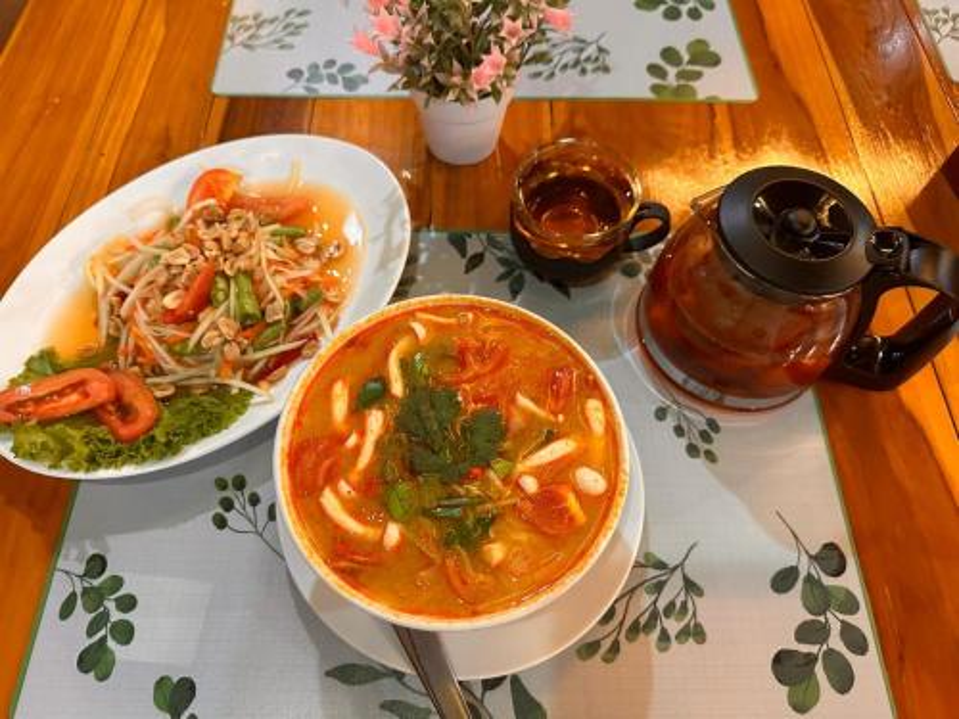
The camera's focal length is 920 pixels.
**Question:** open gripper how much for the white flower vase, in centimeters?
**Answer:** Approx. 5.7 cm

**Question:** With the gripper opened to 4 cm, will the black teapot lid fit between the fingers? True or false?
**Answer:** False

**Question:** Can you see whether the glass teacup or the black teapot lid is farther from the camera?
**Answer:** The glass teacup

**Question:** I'm curious how wide the glass teacup is. I need it in centimeters.
**Answer:** Approx. 10.7 cm

